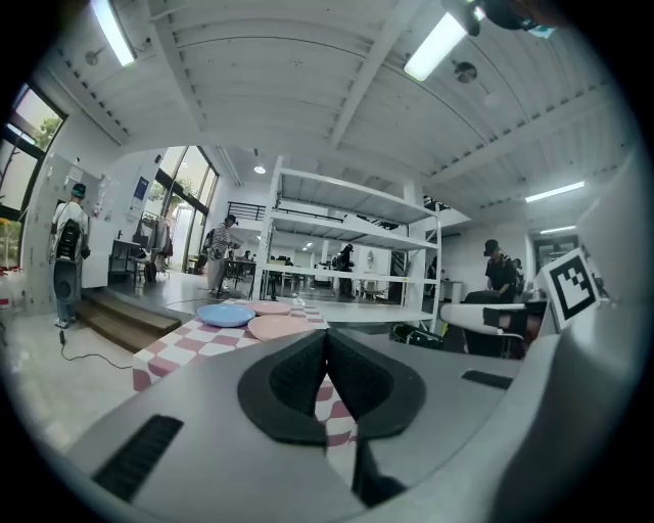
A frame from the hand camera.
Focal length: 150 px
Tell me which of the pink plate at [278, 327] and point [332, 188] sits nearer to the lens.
the pink plate at [278, 327]

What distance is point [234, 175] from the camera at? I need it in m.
5.87m

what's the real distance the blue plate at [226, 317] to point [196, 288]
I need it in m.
3.26m

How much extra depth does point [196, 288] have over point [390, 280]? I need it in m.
1.34m

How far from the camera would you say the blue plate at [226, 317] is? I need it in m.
0.60m

